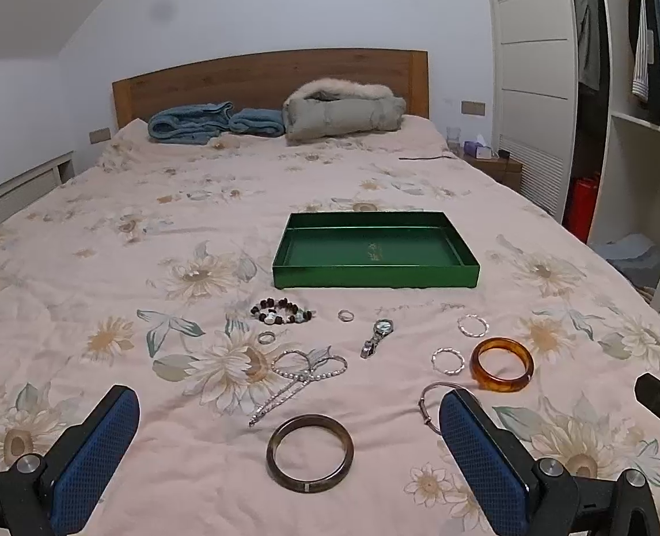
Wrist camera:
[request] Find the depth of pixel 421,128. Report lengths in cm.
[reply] 157
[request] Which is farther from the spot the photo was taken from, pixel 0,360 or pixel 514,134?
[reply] pixel 514,134
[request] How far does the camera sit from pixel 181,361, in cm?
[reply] 36
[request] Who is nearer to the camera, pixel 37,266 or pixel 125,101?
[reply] pixel 37,266
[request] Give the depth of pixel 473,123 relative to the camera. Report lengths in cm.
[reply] 198
